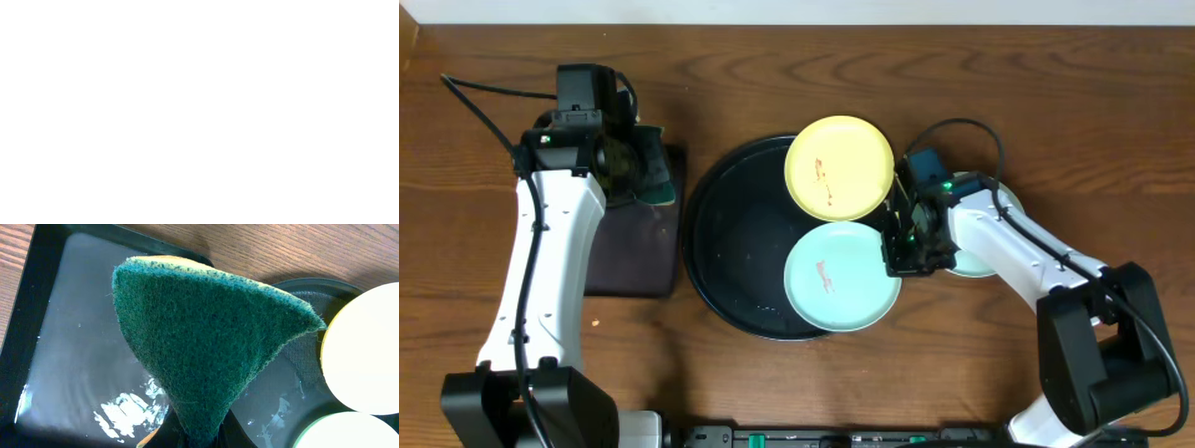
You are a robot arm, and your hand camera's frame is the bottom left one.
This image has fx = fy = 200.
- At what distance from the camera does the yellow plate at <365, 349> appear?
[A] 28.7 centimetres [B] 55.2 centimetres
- A
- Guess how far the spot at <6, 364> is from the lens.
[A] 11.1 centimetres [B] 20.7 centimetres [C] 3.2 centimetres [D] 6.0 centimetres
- B
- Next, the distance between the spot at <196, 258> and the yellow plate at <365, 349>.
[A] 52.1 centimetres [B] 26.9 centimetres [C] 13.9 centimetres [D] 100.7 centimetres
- B
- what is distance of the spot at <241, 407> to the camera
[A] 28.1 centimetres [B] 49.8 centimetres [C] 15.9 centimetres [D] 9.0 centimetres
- A
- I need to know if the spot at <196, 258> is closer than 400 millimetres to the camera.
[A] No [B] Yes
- B
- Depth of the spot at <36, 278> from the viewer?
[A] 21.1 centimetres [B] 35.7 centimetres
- A
